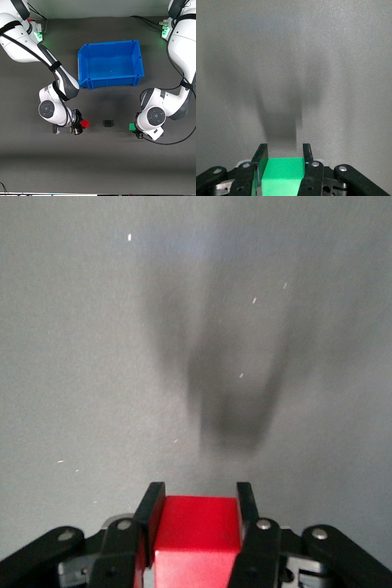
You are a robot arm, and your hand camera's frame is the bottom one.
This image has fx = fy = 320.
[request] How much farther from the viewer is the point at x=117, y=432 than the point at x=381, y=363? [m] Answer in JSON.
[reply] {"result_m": 0.029}
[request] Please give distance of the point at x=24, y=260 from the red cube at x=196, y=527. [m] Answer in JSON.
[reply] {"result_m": 0.155}
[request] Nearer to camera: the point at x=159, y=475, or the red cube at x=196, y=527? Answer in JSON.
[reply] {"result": "red cube at x=196, y=527"}
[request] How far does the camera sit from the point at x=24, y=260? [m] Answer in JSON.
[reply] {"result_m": 0.165}
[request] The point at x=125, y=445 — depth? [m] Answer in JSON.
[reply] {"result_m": 0.205}
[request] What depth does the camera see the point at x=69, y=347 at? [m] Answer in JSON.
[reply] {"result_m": 0.182}
